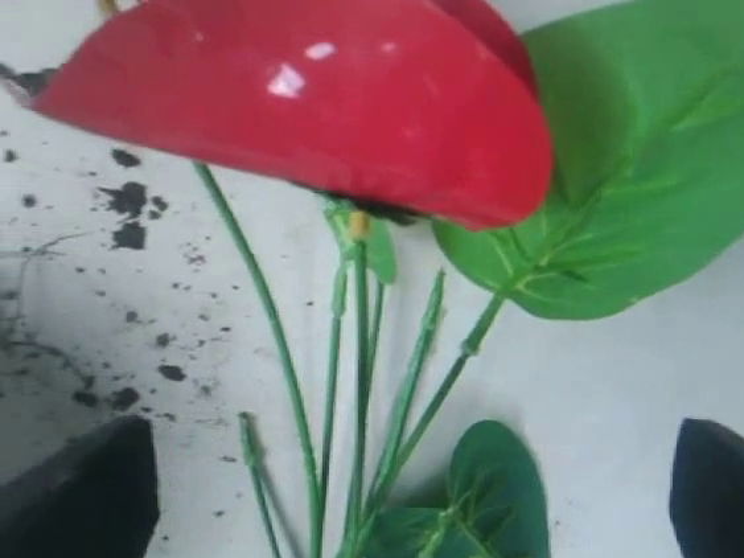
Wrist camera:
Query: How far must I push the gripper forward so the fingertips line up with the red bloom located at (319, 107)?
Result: About 0.9 centimetres.
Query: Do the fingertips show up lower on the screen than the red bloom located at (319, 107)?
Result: Yes.
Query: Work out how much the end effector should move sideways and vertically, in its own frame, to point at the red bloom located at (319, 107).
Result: 1.6 centimetres left and 6.3 centimetres up.
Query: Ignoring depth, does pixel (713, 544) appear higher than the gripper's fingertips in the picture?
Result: No.
